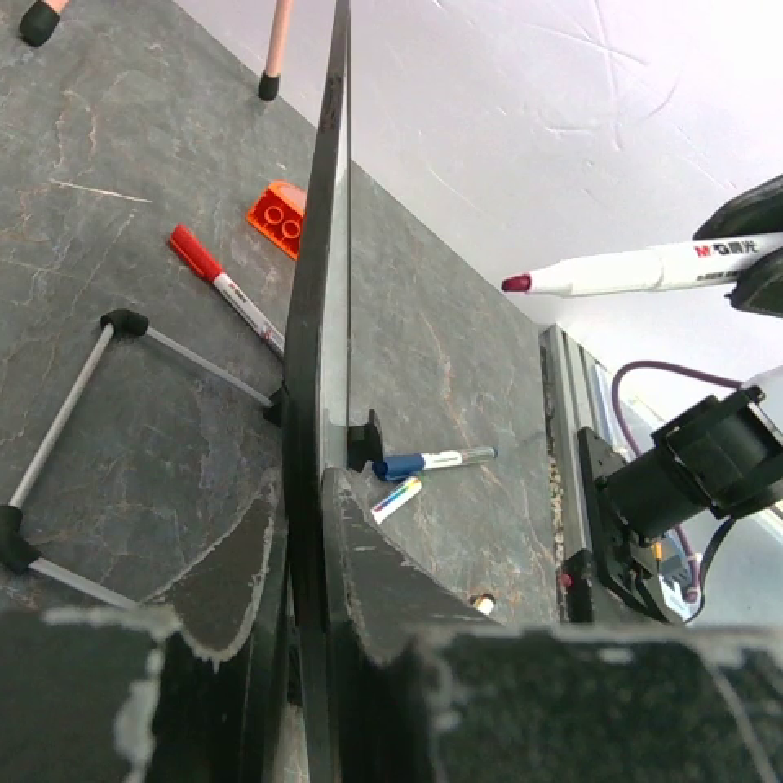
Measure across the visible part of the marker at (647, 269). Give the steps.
Actual size ≈ 5.8 cm
Edges: (501, 285), (761, 257)
Apparent size = √((761 − 501)² + (285 − 257)²) = 262 px
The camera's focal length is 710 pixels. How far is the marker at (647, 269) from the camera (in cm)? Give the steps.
Distance from the camera = focal length × actual size / apparent size = 710 × 5.8 / 262 = 15.7 cm
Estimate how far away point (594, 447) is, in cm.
64.1
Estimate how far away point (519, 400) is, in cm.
63.7
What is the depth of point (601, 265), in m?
0.146
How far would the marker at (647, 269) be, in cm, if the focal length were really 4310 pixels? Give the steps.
Distance from the camera = focal length × actual size / apparent size = 4310 × 5.8 / 262 = 95.4 cm
